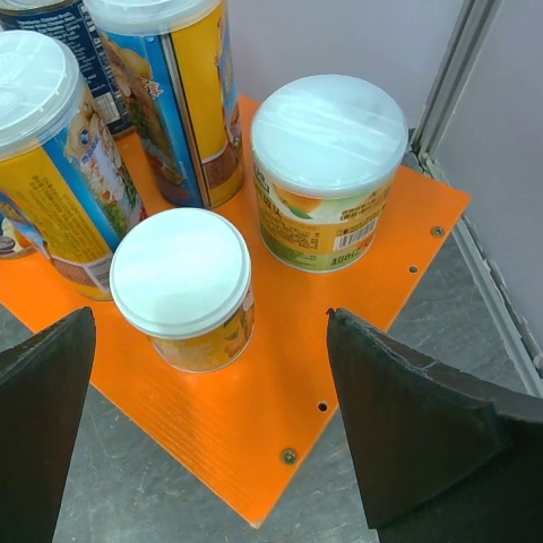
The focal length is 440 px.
(1) In the camera image, the short yellow-labelled can at (181, 266) is present on which side of the yellow can at (7, 106): left or right?
Solution: Right.
(2) Should the camera swing right or left to bring the short yellow-labelled can at (181, 266) toward the centre of the view?
Solution: Left.
(3) If this photo were printed and then turned round through a half circle, which side would the yellow can at (7, 106) be on, left or right?
Solution: Right.
